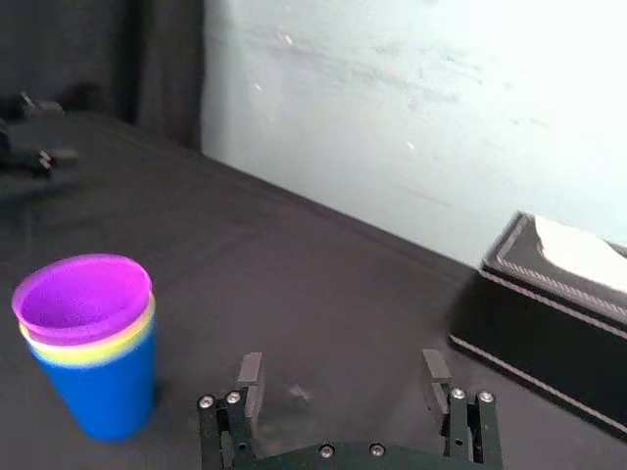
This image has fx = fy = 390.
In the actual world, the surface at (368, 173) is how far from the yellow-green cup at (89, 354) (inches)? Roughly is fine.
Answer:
27 in
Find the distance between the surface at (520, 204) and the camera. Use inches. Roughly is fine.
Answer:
25 in
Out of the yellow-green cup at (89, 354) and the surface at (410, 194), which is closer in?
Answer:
the yellow-green cup at (89, 354)
